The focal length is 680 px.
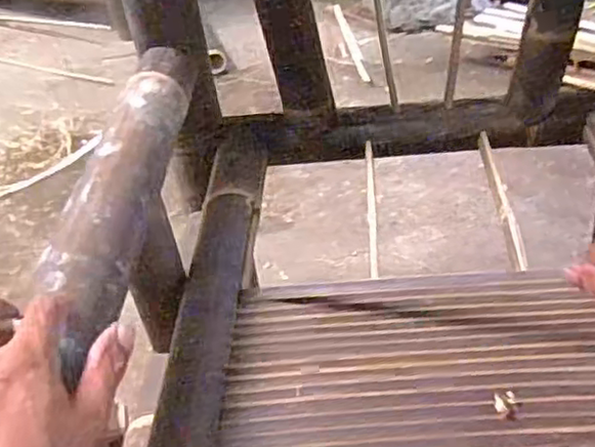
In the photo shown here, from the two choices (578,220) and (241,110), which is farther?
(241,110)

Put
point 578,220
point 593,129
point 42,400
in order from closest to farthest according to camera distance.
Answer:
point 42,400, point 593,129, point 578,220

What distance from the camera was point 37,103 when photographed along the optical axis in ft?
5.26

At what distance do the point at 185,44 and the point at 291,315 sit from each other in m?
0.33

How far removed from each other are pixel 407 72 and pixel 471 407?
1058 millimetres

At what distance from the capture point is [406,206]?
119.3cm

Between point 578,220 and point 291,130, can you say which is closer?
point 291,130

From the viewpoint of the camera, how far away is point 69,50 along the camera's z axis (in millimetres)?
1816

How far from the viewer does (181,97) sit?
0.69 m

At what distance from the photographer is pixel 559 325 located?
55.6cm

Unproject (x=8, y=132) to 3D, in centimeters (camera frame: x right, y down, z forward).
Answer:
(-62.2, -20.2, 153.4)

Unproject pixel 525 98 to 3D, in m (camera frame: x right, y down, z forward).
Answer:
(0.266, -0.145, 0.758)

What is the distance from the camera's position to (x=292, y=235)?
1.19 metres

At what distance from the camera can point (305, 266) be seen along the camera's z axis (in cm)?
112.2

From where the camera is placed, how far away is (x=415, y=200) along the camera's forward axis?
1204mm

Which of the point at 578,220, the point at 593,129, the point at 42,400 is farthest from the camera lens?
the point at 578,220

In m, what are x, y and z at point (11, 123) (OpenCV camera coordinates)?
(-0.626, -0.226, 1.558)

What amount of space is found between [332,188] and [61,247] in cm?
79.7

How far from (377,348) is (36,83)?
53.11 inches

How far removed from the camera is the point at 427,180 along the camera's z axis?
1248 mm

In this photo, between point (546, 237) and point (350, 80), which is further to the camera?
point (350, 80)

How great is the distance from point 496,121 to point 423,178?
0.48 meters

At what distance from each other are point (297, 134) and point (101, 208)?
317 millimetres
